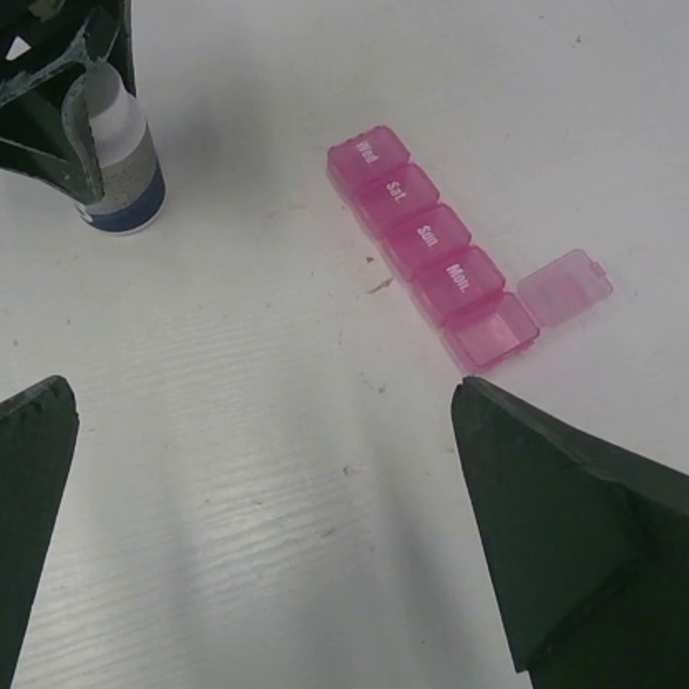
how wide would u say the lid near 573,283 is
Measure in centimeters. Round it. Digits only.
3
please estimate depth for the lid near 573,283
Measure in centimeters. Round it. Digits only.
31
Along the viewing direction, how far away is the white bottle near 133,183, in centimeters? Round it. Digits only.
33
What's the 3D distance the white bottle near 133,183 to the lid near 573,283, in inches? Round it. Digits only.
9
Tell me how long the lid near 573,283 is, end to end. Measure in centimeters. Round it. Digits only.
4
